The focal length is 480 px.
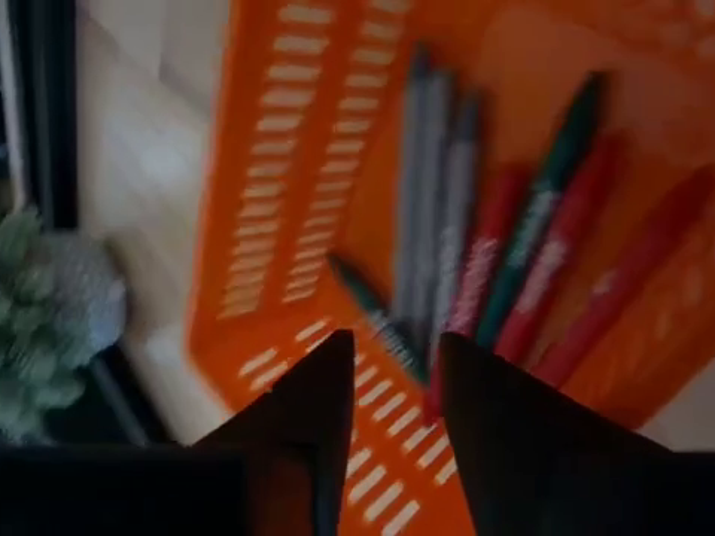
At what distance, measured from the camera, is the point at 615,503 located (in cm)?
4.6

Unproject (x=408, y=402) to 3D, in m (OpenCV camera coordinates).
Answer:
(0.018, 0.048, 0.170)

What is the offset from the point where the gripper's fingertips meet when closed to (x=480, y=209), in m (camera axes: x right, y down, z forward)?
(0.025, -0.037, 0.032)

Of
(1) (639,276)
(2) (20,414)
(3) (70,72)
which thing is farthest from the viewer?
(3) (70,72)

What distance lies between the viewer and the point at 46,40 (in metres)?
0.33

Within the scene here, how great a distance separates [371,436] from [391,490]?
0.02 meters

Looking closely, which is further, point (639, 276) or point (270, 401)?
point (639, 276)

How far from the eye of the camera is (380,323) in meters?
0.17

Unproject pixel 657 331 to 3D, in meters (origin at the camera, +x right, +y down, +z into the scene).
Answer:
(0.072, 0.015, 0.114)

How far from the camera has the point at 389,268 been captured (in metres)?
0.17

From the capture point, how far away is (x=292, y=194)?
16.1cm

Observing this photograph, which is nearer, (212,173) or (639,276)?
(639,276)

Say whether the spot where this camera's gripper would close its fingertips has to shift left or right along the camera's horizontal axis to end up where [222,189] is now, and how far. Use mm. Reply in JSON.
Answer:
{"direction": "left", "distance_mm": 52}

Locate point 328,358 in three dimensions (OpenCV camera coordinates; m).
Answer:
(-0.005, 0.016, 0.088)

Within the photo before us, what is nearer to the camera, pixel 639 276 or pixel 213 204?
pixel 639 276

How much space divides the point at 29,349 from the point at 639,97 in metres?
0.33

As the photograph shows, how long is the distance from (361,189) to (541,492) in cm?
12.9

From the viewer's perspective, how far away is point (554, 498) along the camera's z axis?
5.7 cm

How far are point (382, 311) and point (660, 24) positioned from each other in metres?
0.11

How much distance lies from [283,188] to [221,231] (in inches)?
0.96

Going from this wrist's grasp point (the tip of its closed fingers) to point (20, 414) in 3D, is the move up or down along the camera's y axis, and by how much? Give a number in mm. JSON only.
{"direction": "down", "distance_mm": 70}

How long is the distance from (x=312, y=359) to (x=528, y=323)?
0.236 ft

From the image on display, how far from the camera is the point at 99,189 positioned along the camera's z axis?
1.192 ft

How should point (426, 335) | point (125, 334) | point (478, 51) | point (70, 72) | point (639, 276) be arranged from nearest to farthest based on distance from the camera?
point (639, 276) < point (478, 51) < point (426, 335) < point (70, 72) < point (125, 334)

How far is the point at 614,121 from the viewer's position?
112mm

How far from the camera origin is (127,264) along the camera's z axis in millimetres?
359

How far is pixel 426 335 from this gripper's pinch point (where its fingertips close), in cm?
5.1
